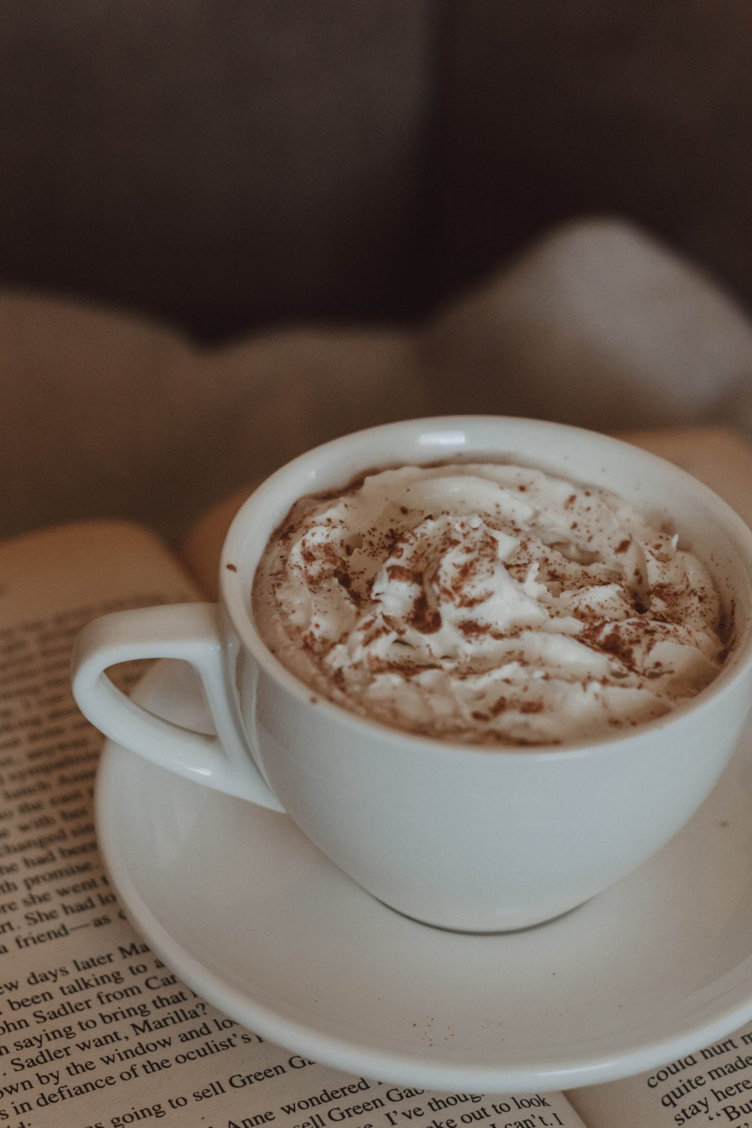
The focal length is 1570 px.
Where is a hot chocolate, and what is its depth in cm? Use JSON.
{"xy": [486, 605], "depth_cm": 27.5}
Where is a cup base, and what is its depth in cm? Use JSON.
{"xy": [485, 932], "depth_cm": 29.0}
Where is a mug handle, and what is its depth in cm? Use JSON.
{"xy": [150, 728], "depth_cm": 28.8}
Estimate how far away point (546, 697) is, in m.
0.261
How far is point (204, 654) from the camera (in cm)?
27.9
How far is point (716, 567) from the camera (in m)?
0.294
